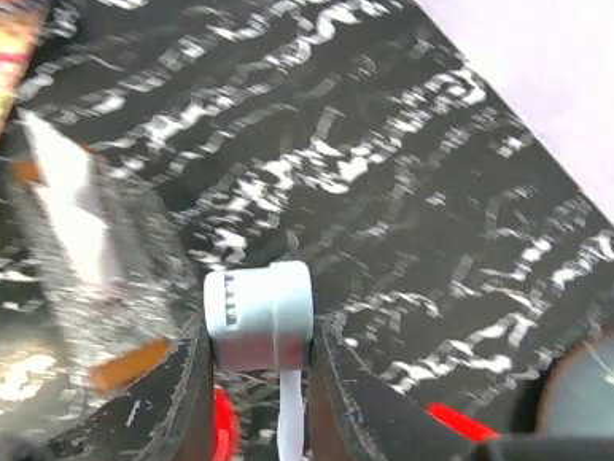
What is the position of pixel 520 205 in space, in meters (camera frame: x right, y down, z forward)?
(0.204, -0.023, 0.609)

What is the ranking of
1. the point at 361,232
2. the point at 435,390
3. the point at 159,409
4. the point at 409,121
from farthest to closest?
1. the point at 409,121
2. the point at 361,232
3. the point at 435,390
4. the point at 159,409

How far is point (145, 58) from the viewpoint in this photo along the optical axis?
616 millimetres

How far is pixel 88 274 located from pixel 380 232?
0.264 metres

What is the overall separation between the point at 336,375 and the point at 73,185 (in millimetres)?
342

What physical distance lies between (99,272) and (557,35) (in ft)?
1.436

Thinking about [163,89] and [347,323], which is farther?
[163,89]

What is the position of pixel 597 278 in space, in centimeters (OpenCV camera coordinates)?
(26.9, 4.6, 59.0)

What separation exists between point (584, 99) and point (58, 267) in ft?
1.548

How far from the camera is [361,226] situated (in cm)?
57.8

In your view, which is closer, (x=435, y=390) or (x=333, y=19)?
(x=435, y=390)

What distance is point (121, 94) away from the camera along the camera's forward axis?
23.52 inches

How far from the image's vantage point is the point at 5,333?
0.499m

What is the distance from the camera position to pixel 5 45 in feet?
1.948

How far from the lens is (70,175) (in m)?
0.392

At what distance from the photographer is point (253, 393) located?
50.8 centimetres

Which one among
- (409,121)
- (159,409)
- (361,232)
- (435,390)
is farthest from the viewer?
(409,121)

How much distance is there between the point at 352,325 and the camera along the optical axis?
542 mm

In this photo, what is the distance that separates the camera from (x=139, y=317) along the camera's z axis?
1.469ft

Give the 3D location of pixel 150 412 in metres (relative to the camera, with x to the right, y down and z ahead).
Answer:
(-0.023, 0.026, 0.087)

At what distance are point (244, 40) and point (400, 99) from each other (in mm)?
169

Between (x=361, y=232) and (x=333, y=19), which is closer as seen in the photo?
(x=361, y=232)

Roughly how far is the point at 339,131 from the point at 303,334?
0.506 meters
